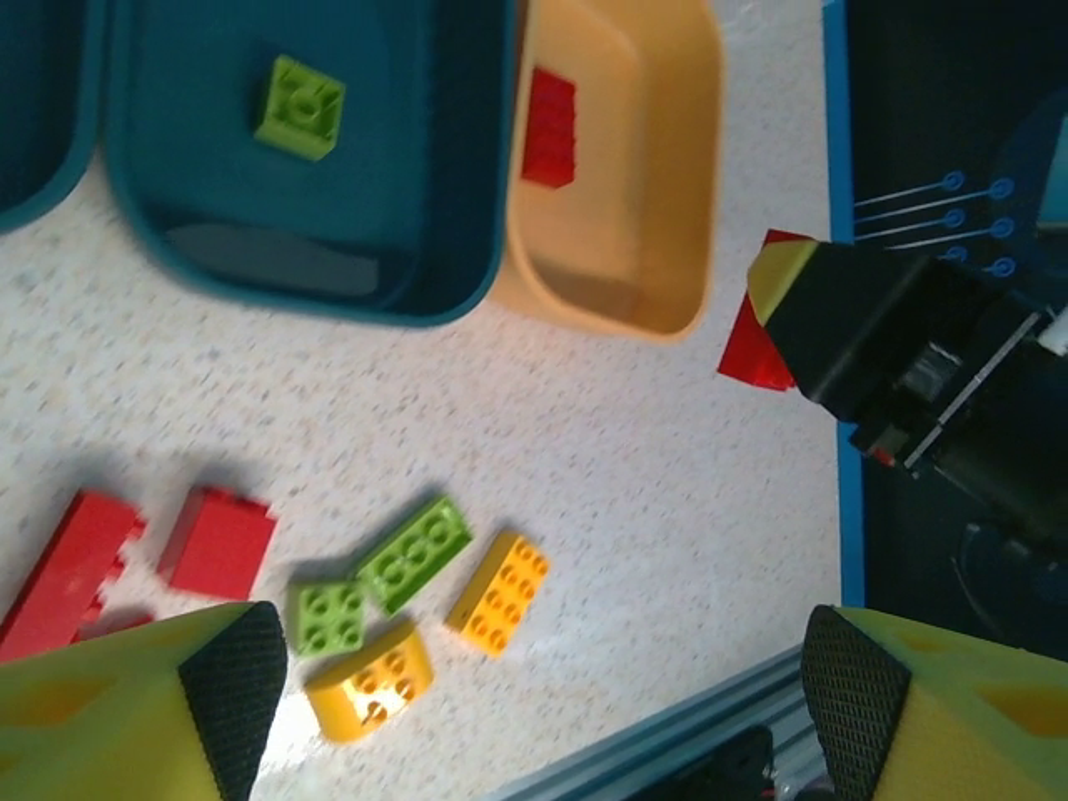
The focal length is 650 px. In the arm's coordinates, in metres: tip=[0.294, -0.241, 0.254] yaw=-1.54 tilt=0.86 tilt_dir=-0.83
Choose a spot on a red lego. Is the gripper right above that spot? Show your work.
Red lego: pixel (221, 538)
Where the gripper would land: (180, 498)
Error right in the image ~ 0.011 m
Error up in the image ~ -0.015 m
Image right, in the arm's axes = (cos(yaw), sin(yaw)) = (cos(-1.54), sin(-1.54)) = (0.031, -1.000)
Image up, in the arm's axes = (-sin(yaw), cos(yaw)) = (1.000, 0.031)
Move = error right * image right + error up * image up = 0.011 * (0.031, -1.000) + (-0.015) * (1.000, 0.031) = (-0.015, -0.011) m
Goal = tip + move = (0.294, -0.241) + (-0.015, -0.011) = (0.279, -0.252) m
Distance to move = sqrt((-0.015)**2 + (-0.011)**2) = 0.019 m
Lined up (within 0.02 m)? 0.019 < 0.02, so yes
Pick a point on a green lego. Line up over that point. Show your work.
Green lego: pixel (306, 99)
Where the gripper would land: (180, 498)
Error right in the image ~ 0.045 m
Error up in the image ~ 0.181 m
Image right, in the arm's axes = (cos(yaw), sin(yaw)) = (cos(-1.54), sin(-1.54)) = (0.031, -1.000)
Image up, in the arm's axes = (-sin(yaw), cos(yaw)) = (1.000, 0.031)
Move = error right * image right + error up * image up = 0.045 * (0.031, -1.000) + 0.181 * (1.000, 0.031) = (0.182, -0.039) m
Goal = tip + move = (0.294, -0.241) + (0.182, -0.039) = (0.476, -0.280) m
Distance to move = sqrt(0.182**2 + (-0.039)**2) = 0.186 m
Already lined up (within 0.02 m)? 0.186 >= 0.02, so no
